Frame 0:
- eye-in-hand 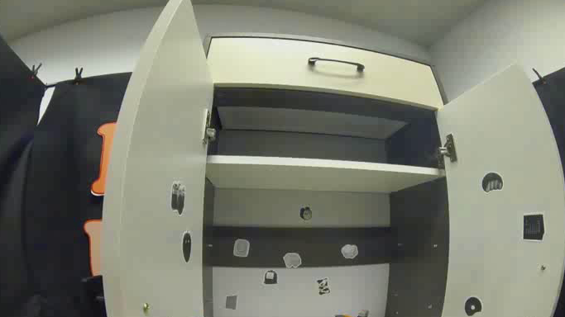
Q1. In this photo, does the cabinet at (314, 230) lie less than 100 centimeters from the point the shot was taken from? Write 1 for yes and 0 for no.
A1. 1

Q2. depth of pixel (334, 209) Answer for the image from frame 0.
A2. 69.0 centimeters

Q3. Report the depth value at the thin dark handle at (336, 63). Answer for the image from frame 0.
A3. 53.3 centimeters

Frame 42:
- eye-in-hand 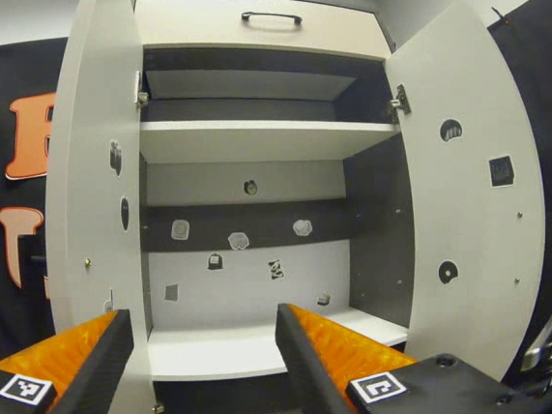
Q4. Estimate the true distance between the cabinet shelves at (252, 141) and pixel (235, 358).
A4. 45.5 centimeters

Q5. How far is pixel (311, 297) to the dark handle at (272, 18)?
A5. 73.3 centimeters

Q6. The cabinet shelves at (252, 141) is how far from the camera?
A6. 55.2 centimeters

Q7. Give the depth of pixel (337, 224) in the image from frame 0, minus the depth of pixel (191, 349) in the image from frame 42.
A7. 14.3 centimeters

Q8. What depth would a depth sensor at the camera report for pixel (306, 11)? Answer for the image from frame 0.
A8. 194.4 centimeters

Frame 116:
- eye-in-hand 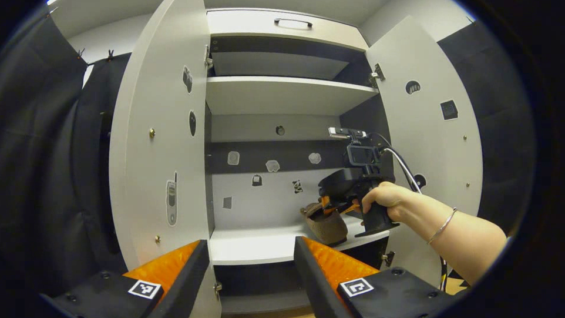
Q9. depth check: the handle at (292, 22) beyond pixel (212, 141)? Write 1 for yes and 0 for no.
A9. 0

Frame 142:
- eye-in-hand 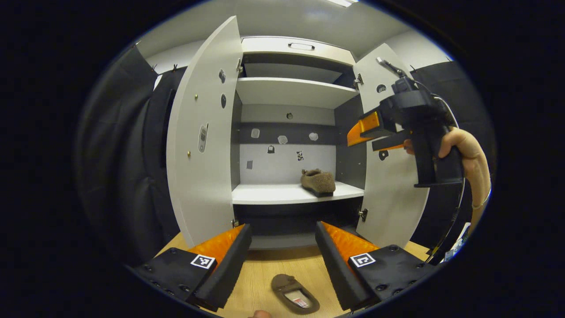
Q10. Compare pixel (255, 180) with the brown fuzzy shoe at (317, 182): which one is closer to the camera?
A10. the brown fuzzy shoe at (317, 182)

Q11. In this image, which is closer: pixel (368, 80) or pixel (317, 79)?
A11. pixel (368, 80)

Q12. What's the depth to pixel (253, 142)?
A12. 68.5 centimeters

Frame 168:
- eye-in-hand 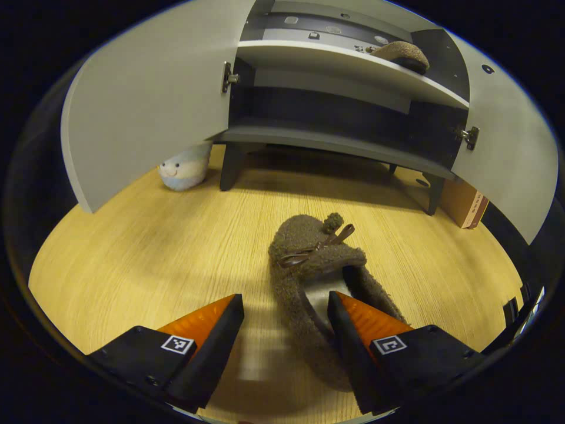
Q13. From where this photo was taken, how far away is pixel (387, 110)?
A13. 44.8 centimeters

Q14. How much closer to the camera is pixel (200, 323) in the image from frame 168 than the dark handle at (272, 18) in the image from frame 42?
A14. 40.3 centimeters

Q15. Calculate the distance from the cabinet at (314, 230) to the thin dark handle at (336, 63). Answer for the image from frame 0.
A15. 47.3 centimeters

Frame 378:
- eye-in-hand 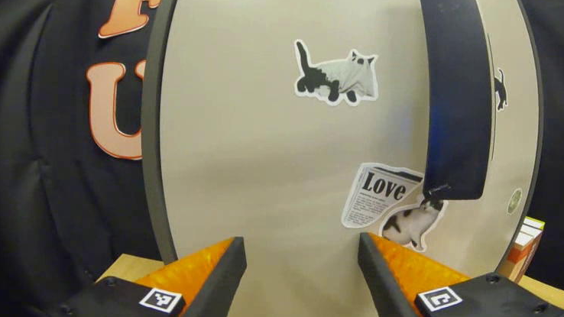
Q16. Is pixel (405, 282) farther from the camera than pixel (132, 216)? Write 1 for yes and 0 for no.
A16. 0

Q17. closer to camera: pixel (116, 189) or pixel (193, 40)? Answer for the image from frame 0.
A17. pixel (116, 189)

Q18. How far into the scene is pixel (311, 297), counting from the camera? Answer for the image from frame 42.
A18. 77.6 centimeters

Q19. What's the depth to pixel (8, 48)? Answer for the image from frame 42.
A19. 66.1 centimeters

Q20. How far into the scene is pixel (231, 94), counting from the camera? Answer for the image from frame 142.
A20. 37.4 centimeters

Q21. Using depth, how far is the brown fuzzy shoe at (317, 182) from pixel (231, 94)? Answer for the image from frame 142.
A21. 42.5 centimeters

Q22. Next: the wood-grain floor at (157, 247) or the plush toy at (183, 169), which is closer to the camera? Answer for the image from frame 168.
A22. the wood-grain floor

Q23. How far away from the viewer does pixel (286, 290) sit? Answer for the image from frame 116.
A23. 47.6 centimeters

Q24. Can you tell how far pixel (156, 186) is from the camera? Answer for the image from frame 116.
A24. 12.7 centimeters

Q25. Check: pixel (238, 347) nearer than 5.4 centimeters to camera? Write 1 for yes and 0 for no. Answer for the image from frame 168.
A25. 0

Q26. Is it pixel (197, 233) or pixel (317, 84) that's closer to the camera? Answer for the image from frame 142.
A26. pixel (197, 233)

